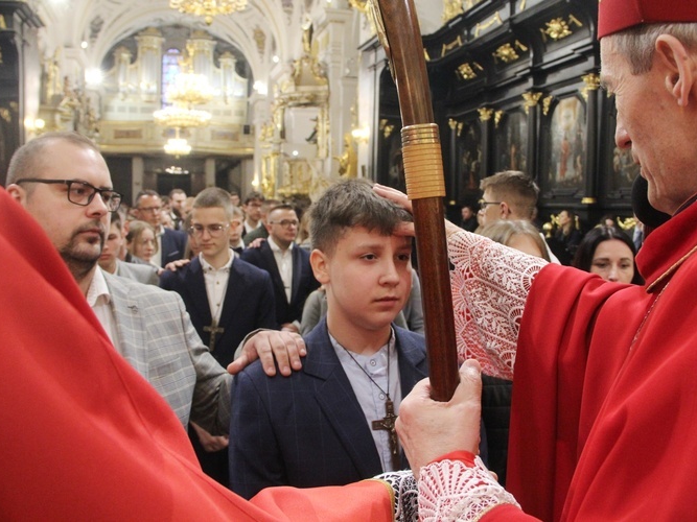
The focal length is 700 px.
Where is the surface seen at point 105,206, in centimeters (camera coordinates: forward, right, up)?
(234, -81, 18)

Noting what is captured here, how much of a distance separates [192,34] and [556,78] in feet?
95.2

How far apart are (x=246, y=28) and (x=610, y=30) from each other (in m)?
32.7

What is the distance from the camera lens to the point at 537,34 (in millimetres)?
10072

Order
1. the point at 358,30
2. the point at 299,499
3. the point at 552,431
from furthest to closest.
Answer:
the point at 358,30
the point at 552,431
the point at 299,499

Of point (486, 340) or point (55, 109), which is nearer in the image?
point (486, 340)

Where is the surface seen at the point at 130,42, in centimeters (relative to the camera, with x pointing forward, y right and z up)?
(3539, -1096, 1100)

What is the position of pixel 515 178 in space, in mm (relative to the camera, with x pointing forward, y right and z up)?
(4922, 1182, 587)

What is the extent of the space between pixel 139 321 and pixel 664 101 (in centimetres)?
193

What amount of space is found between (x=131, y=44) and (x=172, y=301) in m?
36.2

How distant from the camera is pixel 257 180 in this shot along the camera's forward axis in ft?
101

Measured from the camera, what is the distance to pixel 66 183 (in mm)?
2296

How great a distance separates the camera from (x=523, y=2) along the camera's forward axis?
10.1m

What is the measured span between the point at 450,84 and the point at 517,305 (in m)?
12.5

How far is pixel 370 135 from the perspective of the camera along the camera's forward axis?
48.6ft

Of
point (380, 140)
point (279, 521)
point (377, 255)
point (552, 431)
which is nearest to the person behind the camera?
point (279, 521)

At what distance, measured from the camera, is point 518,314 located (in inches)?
66.8

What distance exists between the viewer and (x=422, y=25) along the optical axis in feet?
44.5

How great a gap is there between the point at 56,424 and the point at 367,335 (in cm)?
140

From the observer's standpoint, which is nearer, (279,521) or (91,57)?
(279,521)

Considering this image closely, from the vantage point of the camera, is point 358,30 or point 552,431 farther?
point 358,30

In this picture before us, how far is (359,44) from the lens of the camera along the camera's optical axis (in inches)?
654

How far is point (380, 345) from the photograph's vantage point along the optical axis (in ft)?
6.96
